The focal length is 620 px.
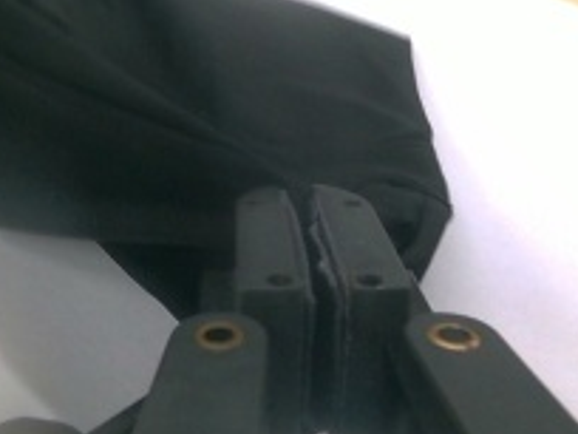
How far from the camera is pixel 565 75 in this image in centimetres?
31.1

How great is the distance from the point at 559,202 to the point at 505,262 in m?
0.041

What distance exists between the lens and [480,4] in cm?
35.2

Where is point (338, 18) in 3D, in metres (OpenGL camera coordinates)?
(0.026, 0.106, -0.328)

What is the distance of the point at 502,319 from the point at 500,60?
0.155 meters

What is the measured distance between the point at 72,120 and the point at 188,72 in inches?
3.92

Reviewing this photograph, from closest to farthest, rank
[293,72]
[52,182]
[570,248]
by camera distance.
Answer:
[52,182] → [570,248] → [293,72]

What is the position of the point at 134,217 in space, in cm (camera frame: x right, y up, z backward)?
(-5.2, 0.0, -20.2)

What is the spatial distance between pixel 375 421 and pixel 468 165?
0.202 metres

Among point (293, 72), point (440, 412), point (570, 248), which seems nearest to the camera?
point (440, 412)

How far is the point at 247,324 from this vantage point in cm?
7.3

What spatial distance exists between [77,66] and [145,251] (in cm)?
6.7

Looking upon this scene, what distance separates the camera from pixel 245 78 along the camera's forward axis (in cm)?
27.6

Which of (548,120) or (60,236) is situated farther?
(548,120)

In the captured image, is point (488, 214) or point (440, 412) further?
point (488, 214)

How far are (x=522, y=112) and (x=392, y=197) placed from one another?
94 millimetres

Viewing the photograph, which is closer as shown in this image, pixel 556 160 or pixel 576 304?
pixel 576 304

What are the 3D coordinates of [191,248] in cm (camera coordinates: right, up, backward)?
(-3.3, -1.0, -20.3)

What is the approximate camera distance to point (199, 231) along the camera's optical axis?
19.7 centimetres

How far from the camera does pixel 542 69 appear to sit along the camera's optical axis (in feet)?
1.028

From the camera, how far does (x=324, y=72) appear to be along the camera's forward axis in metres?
0.291

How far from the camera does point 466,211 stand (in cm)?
25.0

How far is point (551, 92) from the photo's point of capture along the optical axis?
0.302 m
